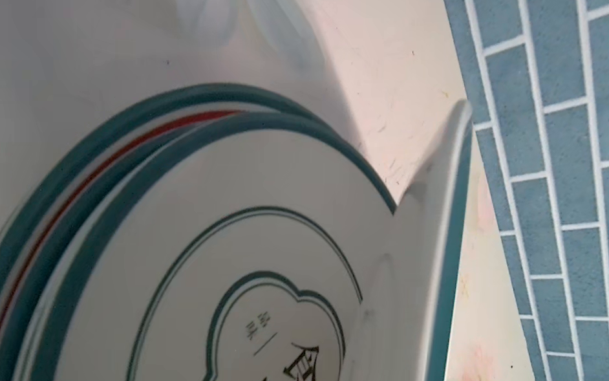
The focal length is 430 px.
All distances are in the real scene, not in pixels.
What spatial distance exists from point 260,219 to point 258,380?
47 mm

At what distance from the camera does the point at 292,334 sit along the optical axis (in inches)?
5.67

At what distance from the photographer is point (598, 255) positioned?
0.440 meters

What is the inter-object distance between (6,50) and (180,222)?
0.211 feet

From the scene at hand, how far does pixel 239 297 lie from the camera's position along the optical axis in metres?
0.128

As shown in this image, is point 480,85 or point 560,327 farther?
point 560,327

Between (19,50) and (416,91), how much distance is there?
25.2 cm

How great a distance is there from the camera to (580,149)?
40.6cm

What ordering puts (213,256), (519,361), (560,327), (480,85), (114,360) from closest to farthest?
(114,360) → (213,256) → (480,85) → (519,361) → (560,327)

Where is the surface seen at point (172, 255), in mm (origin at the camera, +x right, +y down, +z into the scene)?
(-33, 16, 108)

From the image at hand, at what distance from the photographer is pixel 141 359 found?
0.100 metres

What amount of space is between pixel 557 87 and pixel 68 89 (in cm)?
39.1

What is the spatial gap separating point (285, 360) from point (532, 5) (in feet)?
1.182

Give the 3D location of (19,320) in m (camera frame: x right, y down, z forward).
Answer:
(-0.055, 0.024, 0.083)

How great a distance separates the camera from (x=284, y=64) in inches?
8.50

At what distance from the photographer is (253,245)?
0.133 meters

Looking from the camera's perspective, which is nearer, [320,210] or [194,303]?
[194,303]

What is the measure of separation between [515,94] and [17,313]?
1.396 ft

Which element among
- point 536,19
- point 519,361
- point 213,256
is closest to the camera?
point 213,256

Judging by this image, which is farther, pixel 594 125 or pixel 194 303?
pixel 594 125

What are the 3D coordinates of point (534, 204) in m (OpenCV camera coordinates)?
(0.242, 0.017, 0.451)

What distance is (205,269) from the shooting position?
118mm

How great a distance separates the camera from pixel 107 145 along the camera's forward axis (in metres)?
0.142
